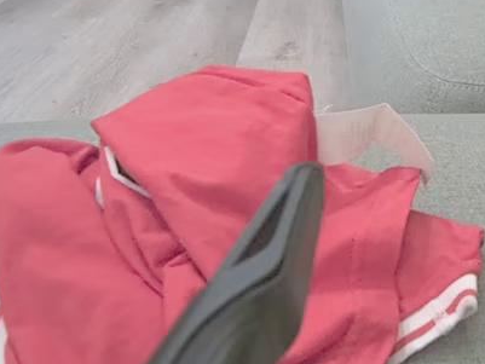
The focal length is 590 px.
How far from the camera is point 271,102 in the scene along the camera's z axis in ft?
0.797

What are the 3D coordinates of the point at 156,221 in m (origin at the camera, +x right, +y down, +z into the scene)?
(-0.027, 0.013, 0.219)

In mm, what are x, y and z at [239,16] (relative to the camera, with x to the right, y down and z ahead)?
(-7, -493, 1821)

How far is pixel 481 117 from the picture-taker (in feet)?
1.210

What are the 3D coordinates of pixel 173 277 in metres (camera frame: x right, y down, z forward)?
(-0.019, 0.029, 0.195)

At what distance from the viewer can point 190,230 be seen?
8.00 inches

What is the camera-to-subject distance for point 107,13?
1.866 meters

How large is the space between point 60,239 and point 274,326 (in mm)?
155

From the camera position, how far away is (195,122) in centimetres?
24.3

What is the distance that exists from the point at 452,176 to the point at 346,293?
0.398 feet

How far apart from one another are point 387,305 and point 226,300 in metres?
0.140

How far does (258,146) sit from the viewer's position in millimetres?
230

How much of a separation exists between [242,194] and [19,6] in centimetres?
193.1

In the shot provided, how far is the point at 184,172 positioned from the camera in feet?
0.720

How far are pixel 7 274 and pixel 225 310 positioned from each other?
0.160 m

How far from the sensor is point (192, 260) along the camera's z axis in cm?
19.7

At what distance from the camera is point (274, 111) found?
241 mm
